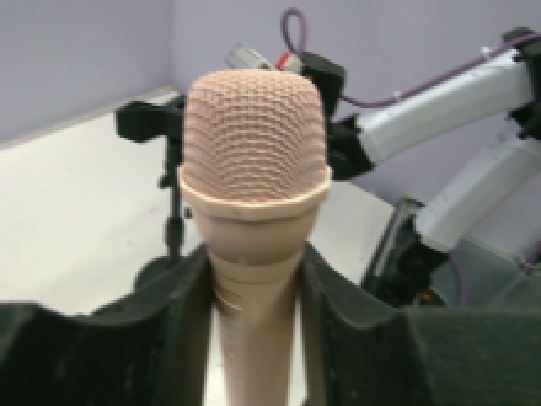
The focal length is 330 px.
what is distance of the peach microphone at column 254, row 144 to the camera 0.089 m or so.
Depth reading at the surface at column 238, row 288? I'd estimate 0.117 m.
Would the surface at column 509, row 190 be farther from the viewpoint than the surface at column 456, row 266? No.
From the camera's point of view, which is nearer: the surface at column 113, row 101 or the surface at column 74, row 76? The surface at column 74, row 76, it seems.
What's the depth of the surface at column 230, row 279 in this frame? Its depth is about 0.116 m.
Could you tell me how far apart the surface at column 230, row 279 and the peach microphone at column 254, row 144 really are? The distance is about 0.051 m.
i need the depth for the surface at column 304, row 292 Close to 0.112 m.
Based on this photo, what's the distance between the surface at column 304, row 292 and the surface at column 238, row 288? 0.023 m
